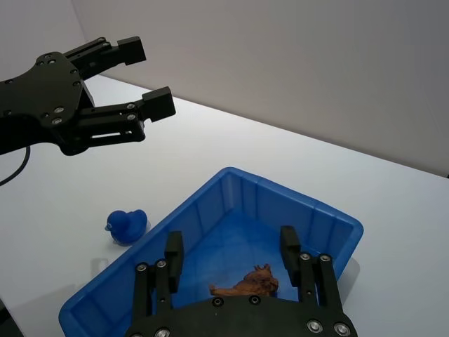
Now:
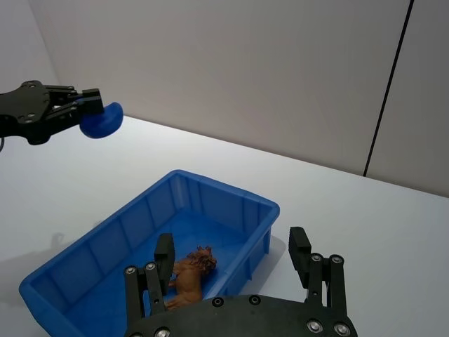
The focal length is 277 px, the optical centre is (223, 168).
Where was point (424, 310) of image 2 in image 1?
out of view
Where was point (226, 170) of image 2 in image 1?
[278, 163]
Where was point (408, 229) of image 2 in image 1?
out of view
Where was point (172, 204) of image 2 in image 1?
[221, 206]
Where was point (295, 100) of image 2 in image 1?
[370, 81]
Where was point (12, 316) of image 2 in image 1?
[53, 329]
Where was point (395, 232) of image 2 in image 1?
out of view
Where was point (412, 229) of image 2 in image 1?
out of view
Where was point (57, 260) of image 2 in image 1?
[99, 282]
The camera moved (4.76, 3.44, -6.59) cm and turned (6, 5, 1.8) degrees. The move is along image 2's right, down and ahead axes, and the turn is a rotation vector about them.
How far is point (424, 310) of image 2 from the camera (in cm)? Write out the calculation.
In image 1: out of view, so can't triangulate
Depth: about 29.8 cm
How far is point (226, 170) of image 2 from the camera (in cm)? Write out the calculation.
In image 1: (278, 163)
Lens distortion: small
Without the rotation = (278, 163) rotated by (-6, -5, -1.8) degrees = (254, 191)
Disparity in x = 254 - 226 = 28 px
Pixels from centre = 254 - 223 = 31 px
Depth = (focal length * move right - pixels from centre * move ahead) / disparity = (277 * 4.76 - 31 * (-6.59)) / 28 = (1318.52 - (-204.29)) / 28 = 1522.81 / 28 = 54.4 cm
